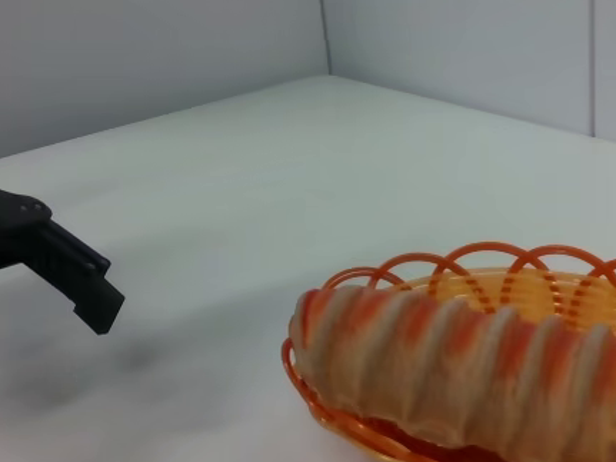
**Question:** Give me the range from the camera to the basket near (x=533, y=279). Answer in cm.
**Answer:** 36.3

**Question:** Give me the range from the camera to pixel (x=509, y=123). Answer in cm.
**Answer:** 72.2

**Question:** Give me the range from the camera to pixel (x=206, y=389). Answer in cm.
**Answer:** 40.5

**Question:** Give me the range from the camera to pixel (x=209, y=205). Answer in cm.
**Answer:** 64.1

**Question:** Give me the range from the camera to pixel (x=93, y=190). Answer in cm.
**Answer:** 71.2

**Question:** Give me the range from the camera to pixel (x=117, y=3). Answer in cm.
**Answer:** 88.3

